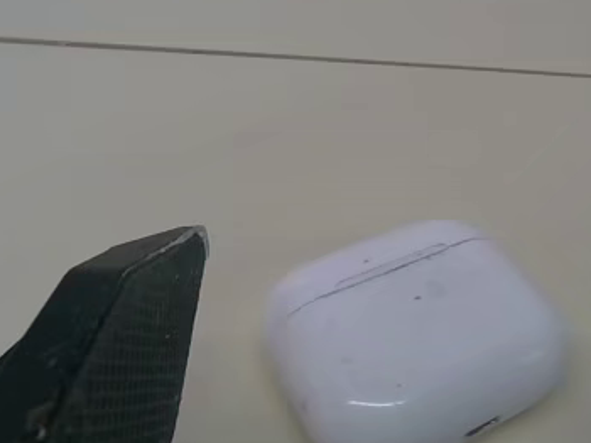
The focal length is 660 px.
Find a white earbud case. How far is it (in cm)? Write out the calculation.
Position in the image: (416, 345)
Endpoints: (288, 403), (528, 283)
Size in pixels = sqrt((528 - 288)**2 + (403 - 283)**2) = 268 px
Real size ~ 5.8 cm
Distance from the camera = focal length * real size / size in pixels = 660 * 5.8 / 268 = 14.3 cm
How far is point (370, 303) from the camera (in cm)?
13.9
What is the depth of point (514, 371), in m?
0.134
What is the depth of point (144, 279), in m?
0.078
